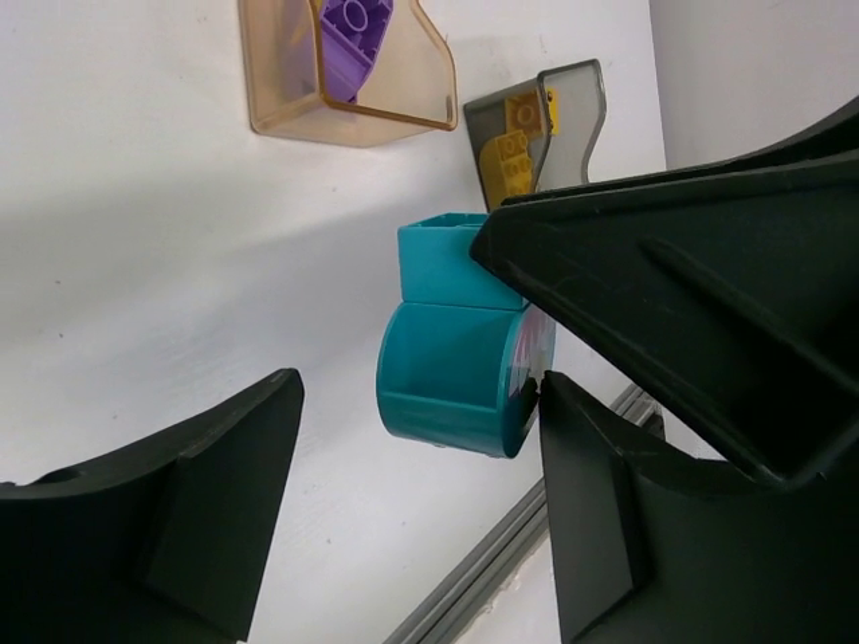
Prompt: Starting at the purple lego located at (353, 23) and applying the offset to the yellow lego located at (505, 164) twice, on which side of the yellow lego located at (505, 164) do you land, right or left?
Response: Right.

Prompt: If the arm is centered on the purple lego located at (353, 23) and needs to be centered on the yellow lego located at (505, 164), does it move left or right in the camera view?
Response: Right.

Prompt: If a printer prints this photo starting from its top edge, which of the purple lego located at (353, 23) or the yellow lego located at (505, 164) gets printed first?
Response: The purple lego.

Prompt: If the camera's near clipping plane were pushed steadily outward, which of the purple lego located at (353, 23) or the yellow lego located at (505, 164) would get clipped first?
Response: The purple lego.

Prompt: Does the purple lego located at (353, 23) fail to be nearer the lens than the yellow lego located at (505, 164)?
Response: No.

